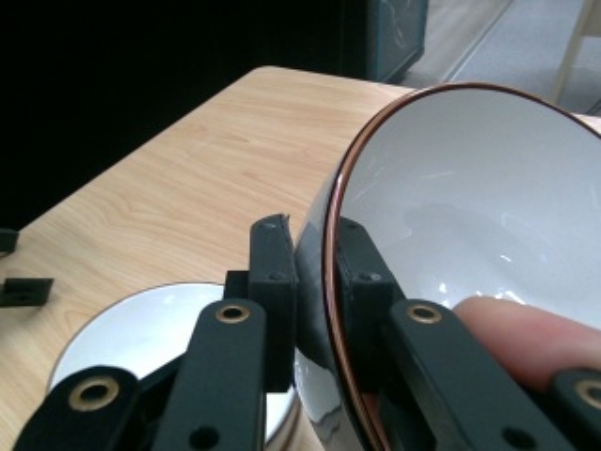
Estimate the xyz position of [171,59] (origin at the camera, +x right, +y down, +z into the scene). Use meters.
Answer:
(-0.386, -0.499, 1.195)

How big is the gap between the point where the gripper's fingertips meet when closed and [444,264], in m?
0.092

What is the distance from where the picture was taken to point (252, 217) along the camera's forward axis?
39.4cm

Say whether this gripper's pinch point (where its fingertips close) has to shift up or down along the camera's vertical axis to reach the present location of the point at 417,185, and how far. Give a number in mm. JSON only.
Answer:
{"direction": "up", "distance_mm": 23}

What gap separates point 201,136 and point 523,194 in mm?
413

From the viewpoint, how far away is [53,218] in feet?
1.386

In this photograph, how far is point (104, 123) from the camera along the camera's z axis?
1062 mm

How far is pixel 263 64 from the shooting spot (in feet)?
4.939

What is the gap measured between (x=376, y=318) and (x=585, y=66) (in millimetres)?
2230

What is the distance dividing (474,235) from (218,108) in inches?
17.99

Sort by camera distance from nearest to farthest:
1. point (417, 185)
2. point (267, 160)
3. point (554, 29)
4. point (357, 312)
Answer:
1. point (357, 312)
2. point (417, 185)
3. point (267, 160)
4. point (554, 29)

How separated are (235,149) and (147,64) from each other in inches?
32.22

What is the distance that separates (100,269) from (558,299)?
34.4cm

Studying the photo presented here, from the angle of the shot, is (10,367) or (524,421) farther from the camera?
(10,367)

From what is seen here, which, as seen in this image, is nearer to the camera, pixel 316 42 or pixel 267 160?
pixel 267 160

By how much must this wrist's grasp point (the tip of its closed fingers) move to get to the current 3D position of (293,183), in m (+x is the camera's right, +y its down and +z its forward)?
(-0.008, -0.050, 0.314)

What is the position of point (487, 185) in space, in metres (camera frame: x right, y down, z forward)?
(0.079, -0.017, 0.179)

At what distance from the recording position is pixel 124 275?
0.353 m

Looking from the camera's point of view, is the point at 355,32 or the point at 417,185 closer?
the point at 417,185

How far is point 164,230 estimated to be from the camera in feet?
1.286

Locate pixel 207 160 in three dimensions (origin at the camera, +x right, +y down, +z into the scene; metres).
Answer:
(-0.110, -0.076, 0.473)

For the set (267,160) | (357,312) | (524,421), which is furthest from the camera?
(267,160)

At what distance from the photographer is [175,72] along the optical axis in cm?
121.4

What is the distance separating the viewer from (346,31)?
4.511 feet

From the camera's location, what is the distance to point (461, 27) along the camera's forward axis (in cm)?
233.2

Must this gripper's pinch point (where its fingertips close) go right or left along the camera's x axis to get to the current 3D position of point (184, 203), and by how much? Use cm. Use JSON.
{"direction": "left", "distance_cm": 12.1}

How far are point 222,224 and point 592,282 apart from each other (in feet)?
0.953
